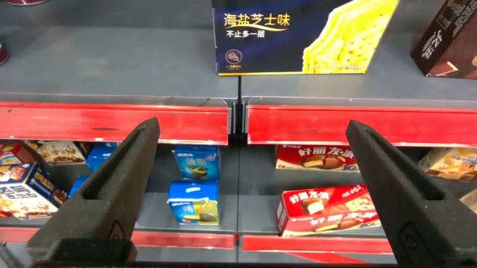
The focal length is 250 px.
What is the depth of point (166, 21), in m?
0.330
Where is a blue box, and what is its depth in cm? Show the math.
Position in the image: (197, 157)
Opposite edges: (177, 162), (219, 162)
Span in the image = 219 - 177 = 42 px
True span: about 10.3 cm
Distance = focal length * true span / span in the image = 250 * 10.3 / 42 = 61.3 cm
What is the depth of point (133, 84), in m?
0.259
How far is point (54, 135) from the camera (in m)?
0.260
